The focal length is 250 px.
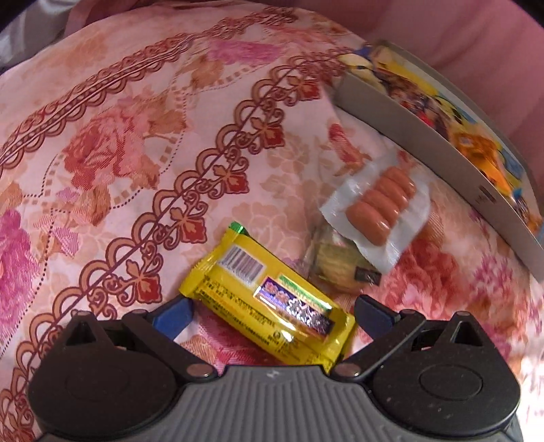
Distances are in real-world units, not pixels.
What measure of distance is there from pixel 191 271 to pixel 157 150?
0.102 metres

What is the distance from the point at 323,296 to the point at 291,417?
0.115 m

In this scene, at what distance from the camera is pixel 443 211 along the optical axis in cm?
18.5

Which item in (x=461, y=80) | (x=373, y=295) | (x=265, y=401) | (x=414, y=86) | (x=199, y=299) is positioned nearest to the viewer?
(x=265, y=401)

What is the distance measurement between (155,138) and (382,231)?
186 mm

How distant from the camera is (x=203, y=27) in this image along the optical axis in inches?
10.19

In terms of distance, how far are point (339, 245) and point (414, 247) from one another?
0.083 meters

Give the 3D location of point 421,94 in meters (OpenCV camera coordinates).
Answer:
(0.185, -0.179, 0.240)

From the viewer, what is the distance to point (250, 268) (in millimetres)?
148

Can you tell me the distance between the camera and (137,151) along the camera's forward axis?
0.166 m

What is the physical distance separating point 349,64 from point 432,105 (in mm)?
181

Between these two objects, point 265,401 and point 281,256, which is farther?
point 281,256

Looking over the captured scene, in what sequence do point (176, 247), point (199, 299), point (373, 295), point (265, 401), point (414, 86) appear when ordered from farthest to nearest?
point (414, 86) → point (373, 295) → point (176, 247) → point (199, 299) → point (265, 401)

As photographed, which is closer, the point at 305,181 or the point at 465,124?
the point at 305,181

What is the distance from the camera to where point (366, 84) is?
0.552 ft

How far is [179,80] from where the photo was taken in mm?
189

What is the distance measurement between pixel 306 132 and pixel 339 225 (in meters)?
0.078

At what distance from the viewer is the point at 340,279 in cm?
16.6

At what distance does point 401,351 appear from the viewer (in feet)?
0.229

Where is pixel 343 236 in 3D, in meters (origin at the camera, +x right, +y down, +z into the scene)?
(0.048, 0.000, 0.170)

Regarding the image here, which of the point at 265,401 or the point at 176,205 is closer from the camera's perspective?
the point at 265,401

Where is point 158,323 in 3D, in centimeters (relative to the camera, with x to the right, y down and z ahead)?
(-4.9, 3.7, 9.4)

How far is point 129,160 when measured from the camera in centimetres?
16.2
